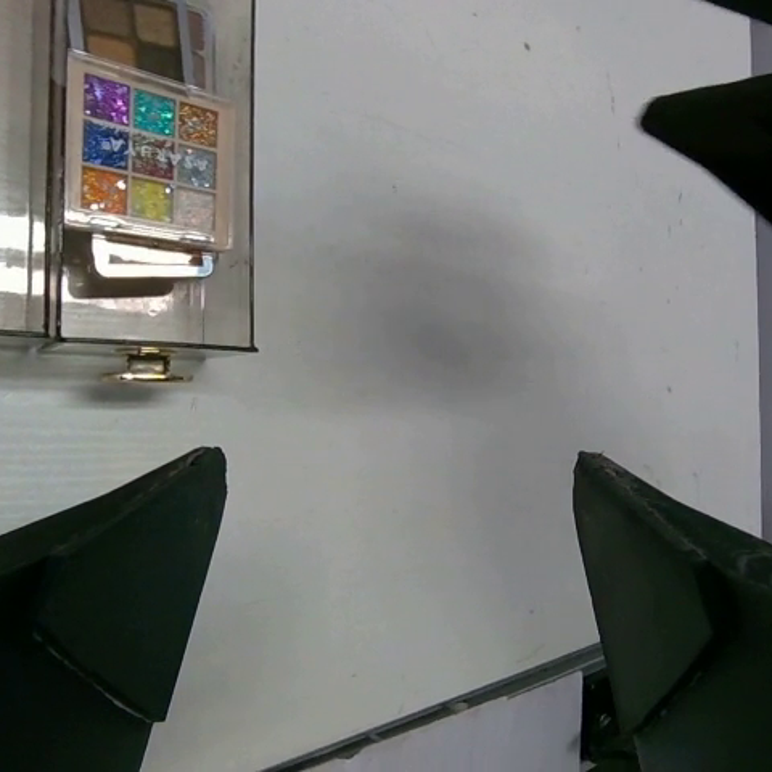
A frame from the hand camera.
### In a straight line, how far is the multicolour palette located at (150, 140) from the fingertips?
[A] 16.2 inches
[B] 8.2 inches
[B]

